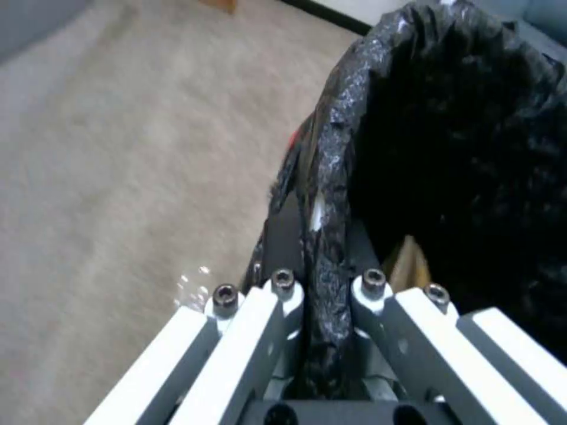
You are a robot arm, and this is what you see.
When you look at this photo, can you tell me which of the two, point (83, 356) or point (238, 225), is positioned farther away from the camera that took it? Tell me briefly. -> Looks like point (238, 225).
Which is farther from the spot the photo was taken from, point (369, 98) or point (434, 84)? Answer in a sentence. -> My answer is point (434, 84).
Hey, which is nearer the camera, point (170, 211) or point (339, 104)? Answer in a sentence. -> Point (339, 104) is nearer.
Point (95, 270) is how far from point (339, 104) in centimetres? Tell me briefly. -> Around 41.9cm.
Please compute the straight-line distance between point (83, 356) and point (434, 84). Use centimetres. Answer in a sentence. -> I'd say 42.0cm.
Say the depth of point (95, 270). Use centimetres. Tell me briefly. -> Roughly 40.6cm.
